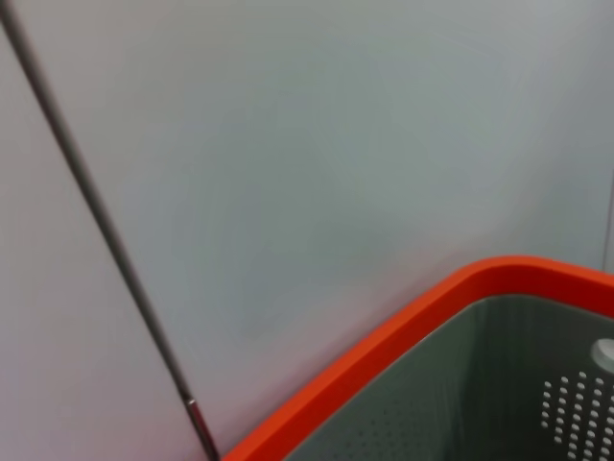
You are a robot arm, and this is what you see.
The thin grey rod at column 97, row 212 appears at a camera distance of 9 inches.
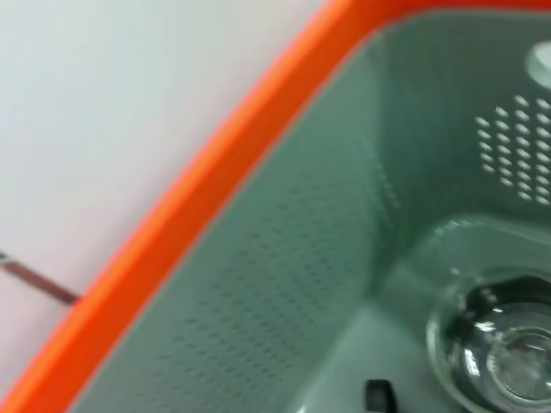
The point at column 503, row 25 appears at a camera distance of 9 inches.
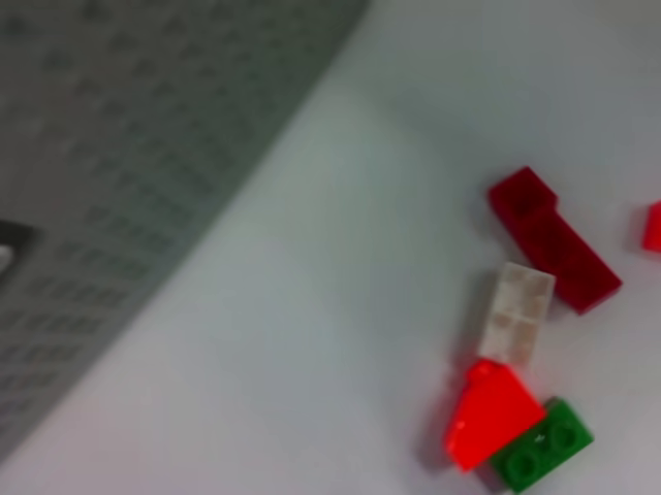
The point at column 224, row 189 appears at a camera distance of 8 inches.
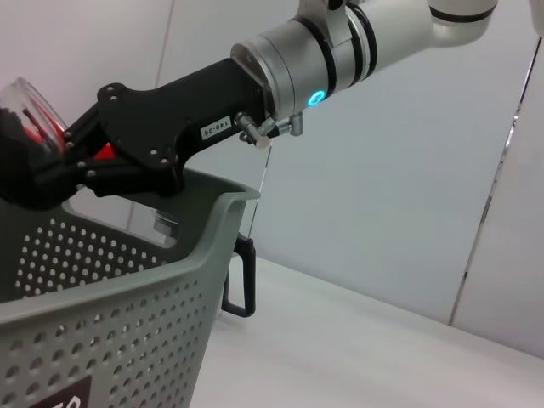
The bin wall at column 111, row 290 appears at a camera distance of 8 inches.
